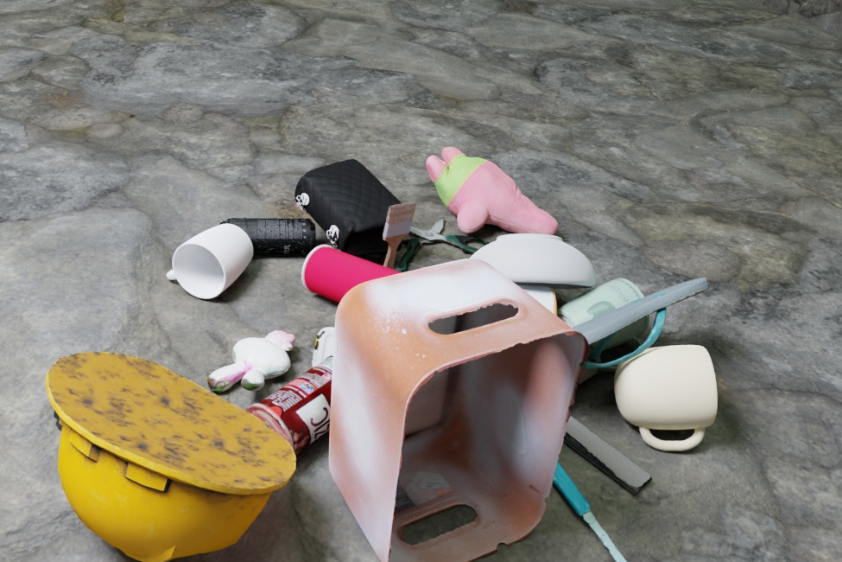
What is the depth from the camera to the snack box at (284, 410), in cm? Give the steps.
Edges: (247, 411), (332, 357)
Physical span parallel to the image plane ≈ 10.9 cm
Span in pixels = √((332 - 247)² + (411 - 357)²) = 101 px
Focal length ≈ 790 px
Distance from the camera = focal length · physical span / span in pixels = 790 · 10.9 / 101 = 85.3 cm
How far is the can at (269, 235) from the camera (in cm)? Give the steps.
Edges: (222, 223), (313, 223)
Physical span parallel to the image plane ≈ 13.3 cm
Span in pixels = 313 - 222 = 91 px
Distance from the camera = focal length · physical span / span in pixels = 790 · 13.3 / 91 = 115.5 cm
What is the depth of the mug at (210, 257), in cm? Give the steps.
Edges: (242, 229), (183, 288)
Physical span parallel to the image plane ≈ 11.5 cm
Span in pixels = √((242 - 183)² + (288 - 229)²) = 83 px
Distance from the camera = focal length · physical span / span in pixels = 790 · 11.5 / 83 = 109.5 cm
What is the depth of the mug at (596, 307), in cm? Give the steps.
Edges: (560, 317), (644, 295)
Physical span parallel to the image plane ≈ 11.2 cm
Span in pixels = √((644 - 560)² + (317 - 295)²) = 87 px
Distance from the camera = focal length · physical span / span in pixels = 790 · 11.2 / 87 = 101.7 cm
